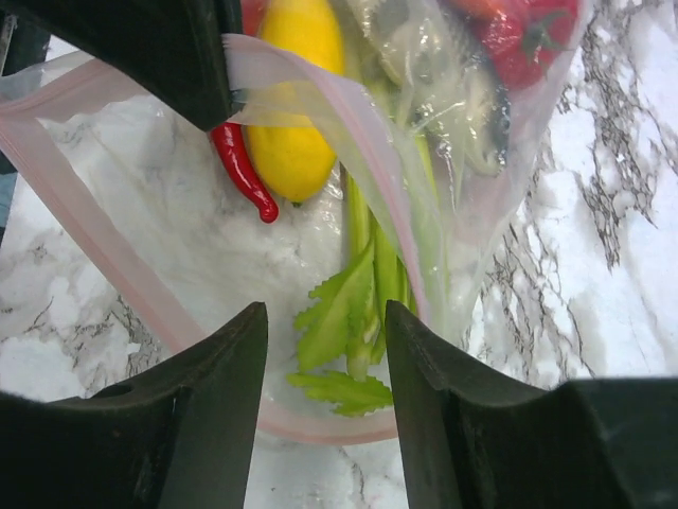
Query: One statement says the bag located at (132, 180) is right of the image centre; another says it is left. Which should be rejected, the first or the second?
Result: the first
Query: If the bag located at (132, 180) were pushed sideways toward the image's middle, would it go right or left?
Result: right
